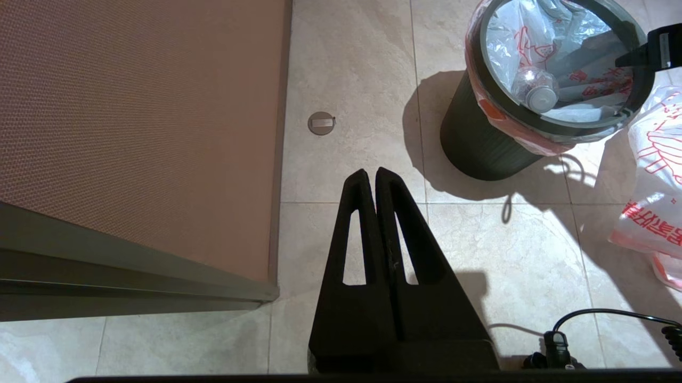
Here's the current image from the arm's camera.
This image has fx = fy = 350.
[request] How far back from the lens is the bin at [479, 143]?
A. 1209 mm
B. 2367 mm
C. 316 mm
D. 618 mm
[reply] D. 618 mm
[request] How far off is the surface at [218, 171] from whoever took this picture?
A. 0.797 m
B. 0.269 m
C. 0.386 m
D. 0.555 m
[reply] C. 0.386 m
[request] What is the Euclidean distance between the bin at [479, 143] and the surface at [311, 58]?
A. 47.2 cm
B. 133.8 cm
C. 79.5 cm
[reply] A. 47.2 cm
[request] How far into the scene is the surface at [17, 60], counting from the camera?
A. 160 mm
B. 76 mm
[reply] A. 160 mm
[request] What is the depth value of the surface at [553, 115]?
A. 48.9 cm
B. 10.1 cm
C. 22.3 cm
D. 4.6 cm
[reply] A. 48.9 cm
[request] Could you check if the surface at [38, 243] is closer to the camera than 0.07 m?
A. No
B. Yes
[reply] A. No
